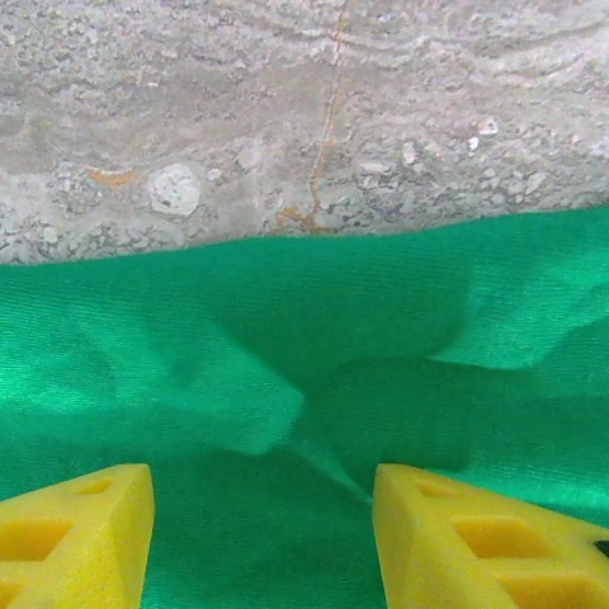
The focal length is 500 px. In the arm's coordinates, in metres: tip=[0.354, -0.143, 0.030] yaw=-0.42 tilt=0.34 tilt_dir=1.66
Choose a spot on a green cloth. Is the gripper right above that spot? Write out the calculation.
Green cloth: at (478, 352)
Going straight down, the gripper lands at: (266, 479)
Offset right in the picture ≈ 0.038 m
Offset up in the picture ≈ 0.028 m
Picture right, in the arm's axes = (cos(yaw), sin(yaw)) = (cos(-0.42), sin(-0.42)) = (0.913, -0.408)
Picture up, in the arm's axes = (-sin(yaw), cos(yaw)) = (0.408, 0.913)
Move = offset right × picture right + offset up × picture up = 0.038 × (0.913, -0.408) + 0.028 × (0.408, 0.913) = (0.046, 0.010) m
Goal = tip + move = (0.354, -0.143) + (0.046, 0.010) = (0.400, -0.133) m
Distance to move = √(0.046² + 0.010²) = 0.047 m
Lined up (within 0.02 m)? 0.047 ≥ 0.02, so no
